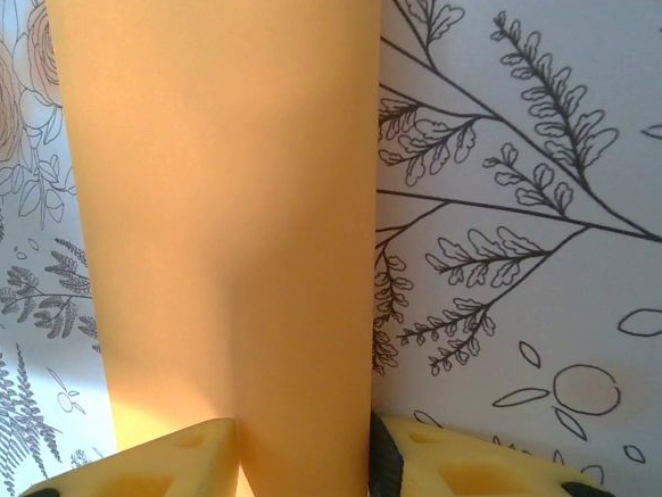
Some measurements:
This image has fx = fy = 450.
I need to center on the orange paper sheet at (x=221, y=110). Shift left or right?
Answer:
left
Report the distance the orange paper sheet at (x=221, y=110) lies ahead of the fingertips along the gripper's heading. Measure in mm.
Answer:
13
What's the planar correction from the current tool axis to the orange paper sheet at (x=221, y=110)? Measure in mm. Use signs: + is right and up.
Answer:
[-15, 64]
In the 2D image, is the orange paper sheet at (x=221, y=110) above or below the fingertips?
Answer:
above
